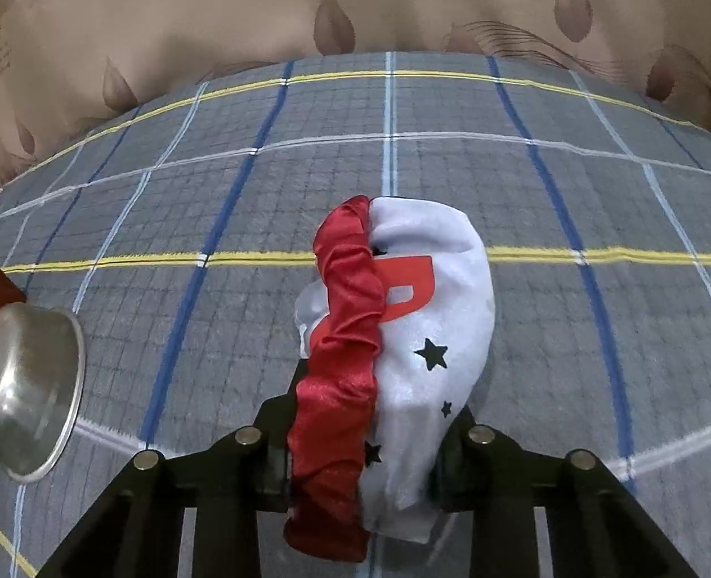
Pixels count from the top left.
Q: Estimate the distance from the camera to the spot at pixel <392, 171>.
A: About 0.207m
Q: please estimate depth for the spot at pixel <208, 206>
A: About 0.212m
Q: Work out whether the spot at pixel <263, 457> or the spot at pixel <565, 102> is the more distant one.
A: The spot at pixel <565, 102>
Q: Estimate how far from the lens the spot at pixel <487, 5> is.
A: About 0.245m
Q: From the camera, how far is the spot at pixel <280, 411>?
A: About 0.088m
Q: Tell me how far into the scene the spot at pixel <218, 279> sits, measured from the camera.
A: About 0.174m
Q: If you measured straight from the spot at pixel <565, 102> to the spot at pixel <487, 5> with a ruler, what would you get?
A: About 0.129m
